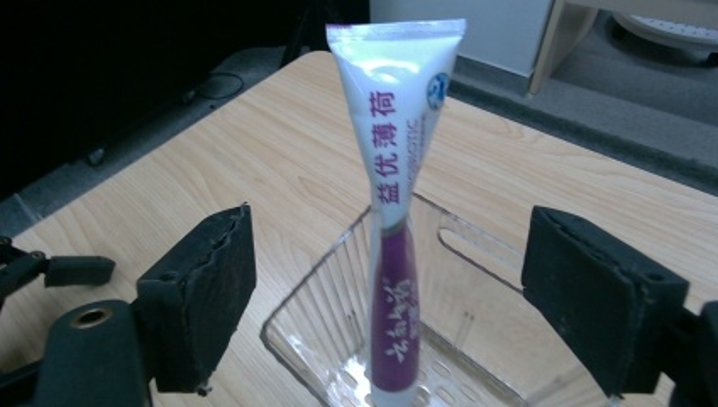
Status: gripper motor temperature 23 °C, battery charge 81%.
Kindly provide the distance between the upright tube @ (393, 195) and the surface at (197, 105). (in centimetres) Answer in a sentence.
=> The estimated distance from the surface at (197, 105) to the upright tube @ (393, 195) is 159.4 cm.
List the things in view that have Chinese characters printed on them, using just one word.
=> Tube
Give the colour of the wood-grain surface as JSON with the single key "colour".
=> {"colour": "light brown"}
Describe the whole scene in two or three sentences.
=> A white and purple tube with Chinese writing stands upright in a clear ribbed plastic container on a light wood-grain surface. Dark gripper fingers reach in from both sides of the view. A grey floor and part of some pale furniture are visible behind.
Does the surface at (569, 43) appear closer to the camera than the surface at (474, 326) in this picture? True or false?
=> False
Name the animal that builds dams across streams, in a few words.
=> The beaver
From the viewpoint of this shot, is the upright tube @ (393, 195) under 8 cm away? True or false?
=> False
distance camera the surface at (659, 163)
(in centimetres) Answer in a sentence.
=> Along the camera's viewing axis, the surface at (659, 163) is 106.8 cm out.
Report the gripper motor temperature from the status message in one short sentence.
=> The gripper motor temperature is 23 °C.
